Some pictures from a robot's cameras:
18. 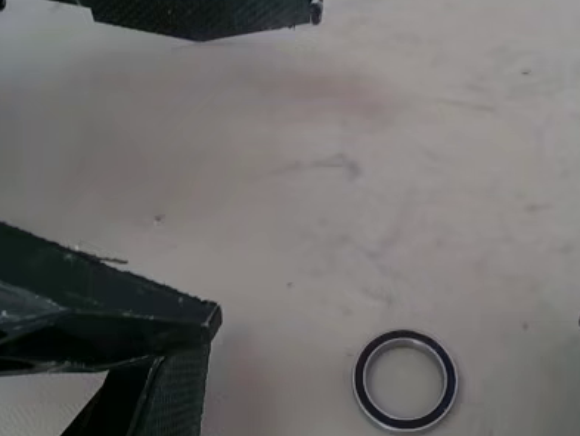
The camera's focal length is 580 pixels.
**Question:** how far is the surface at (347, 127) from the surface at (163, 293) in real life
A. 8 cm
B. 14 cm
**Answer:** A. 8 cm

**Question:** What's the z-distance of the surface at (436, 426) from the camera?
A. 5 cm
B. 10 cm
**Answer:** B. 10 cm

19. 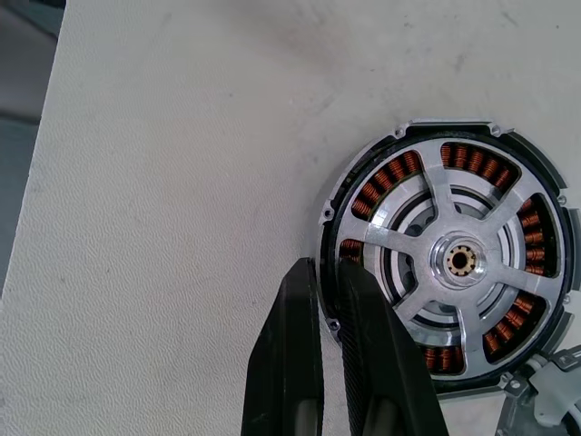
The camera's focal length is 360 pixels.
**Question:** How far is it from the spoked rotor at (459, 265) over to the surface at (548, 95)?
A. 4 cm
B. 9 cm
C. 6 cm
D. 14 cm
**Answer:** D. 14 cm

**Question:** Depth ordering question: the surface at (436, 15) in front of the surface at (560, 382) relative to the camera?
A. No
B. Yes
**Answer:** A. No

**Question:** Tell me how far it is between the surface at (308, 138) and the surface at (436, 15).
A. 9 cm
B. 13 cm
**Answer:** A. 9 cm

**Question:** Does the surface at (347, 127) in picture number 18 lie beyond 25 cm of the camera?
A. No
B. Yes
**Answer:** A. No

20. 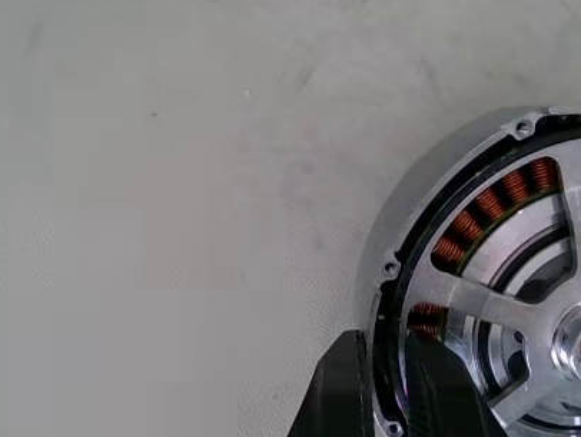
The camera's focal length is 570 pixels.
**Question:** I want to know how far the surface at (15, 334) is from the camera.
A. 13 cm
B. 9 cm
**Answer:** A. 13 cm

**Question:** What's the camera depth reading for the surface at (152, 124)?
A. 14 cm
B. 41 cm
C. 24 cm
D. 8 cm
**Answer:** A. 14 cm

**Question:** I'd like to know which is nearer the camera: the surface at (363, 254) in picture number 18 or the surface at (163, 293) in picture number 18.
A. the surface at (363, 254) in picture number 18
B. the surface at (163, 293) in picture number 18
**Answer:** B. the surface at (163, 293) in picture number 18

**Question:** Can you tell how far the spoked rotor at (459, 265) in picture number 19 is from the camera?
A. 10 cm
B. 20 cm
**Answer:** A. 10 cm

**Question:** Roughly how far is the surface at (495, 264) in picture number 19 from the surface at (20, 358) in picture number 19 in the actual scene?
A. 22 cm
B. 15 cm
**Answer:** B. 15 cm

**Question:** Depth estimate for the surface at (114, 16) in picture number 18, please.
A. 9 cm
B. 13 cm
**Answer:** B. 13 cm

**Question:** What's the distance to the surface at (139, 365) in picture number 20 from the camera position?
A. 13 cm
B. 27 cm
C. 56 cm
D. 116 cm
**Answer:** A. 13 cm

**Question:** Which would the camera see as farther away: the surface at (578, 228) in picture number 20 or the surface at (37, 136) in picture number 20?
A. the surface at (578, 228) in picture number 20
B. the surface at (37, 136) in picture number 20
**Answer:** B. the surface at (37, 136) in picture number 20

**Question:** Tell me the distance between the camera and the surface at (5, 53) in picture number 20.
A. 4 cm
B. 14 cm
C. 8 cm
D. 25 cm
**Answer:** B. 14 cm

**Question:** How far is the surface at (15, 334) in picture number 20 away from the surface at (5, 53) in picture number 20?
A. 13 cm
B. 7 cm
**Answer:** B. 7 cm

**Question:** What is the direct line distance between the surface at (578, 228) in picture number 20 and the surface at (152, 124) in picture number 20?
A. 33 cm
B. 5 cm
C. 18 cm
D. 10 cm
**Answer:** D. 10 cm

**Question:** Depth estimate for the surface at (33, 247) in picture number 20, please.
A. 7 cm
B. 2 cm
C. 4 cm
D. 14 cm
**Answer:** D. 14 cm

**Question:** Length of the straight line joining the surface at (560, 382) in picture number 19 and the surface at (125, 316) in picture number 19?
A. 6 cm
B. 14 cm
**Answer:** B. 14 cm

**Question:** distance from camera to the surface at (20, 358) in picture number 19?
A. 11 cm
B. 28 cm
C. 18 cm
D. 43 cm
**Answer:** A. 11 cm

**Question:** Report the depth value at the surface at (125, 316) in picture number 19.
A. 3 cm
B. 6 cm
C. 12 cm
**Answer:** C. 12 cm

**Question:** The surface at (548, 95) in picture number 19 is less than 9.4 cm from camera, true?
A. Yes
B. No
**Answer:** B. No

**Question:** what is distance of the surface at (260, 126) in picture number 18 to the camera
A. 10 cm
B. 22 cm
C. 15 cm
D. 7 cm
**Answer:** C. 15 cm

